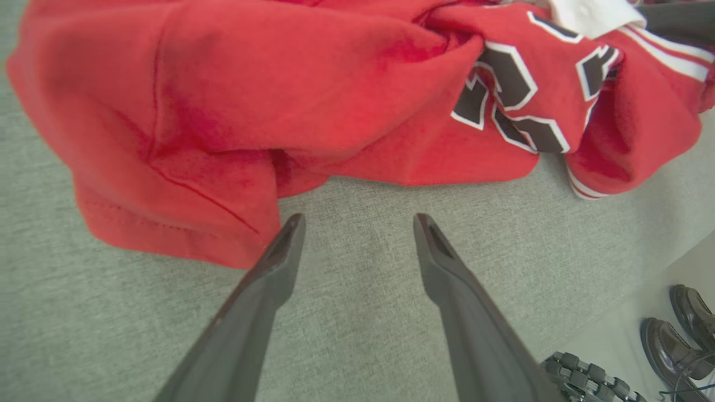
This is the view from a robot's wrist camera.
Operator: Roughly how far is the spot at pixel <259, 143> from the red hem at <184, 223> in the actual scene?
Robot: about 0.040 meters
Operator: Estimate the distance between the camera and the red hem at <184, 223>.
Robot: about 0.093 meters
Operator: Which one's further back, the spot at pixel <259, 143> or the spot at pixel <346, 286>?
Robot: the spot at pixel <346, 286>
Operator: The spot at pixel <153, 125> further away than the spot at pixel <329, 235>?
Robot: no
Operator: I need to know: is the spot at pixel <466, 282> over 0.038 meters from the camera?
Robot: yes
Operator: camera to the spot at pixel <270, 296> distance pls
Robot: about 0.074 meters
Operator: Give me the depth of the spot at pixel <77, 336>.
Robot: about 0.089 meters
Operator: If you stretched a string from the spot at pixel <153, 125> straight to the spot at pixel <346, 286>, how long would it be?
Robot: about 0.091 meters
